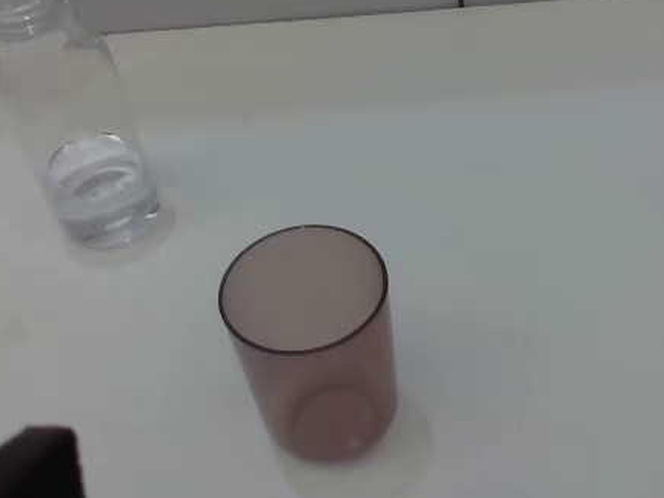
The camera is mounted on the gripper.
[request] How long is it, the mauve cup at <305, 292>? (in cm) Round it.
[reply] 10 cm
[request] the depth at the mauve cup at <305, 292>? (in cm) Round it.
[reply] 42 cm
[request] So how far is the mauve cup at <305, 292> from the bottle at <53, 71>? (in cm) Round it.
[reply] 19 cm
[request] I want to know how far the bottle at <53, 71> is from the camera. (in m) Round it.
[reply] 0.49 m
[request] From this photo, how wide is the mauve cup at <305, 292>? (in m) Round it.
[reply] 0.06 m
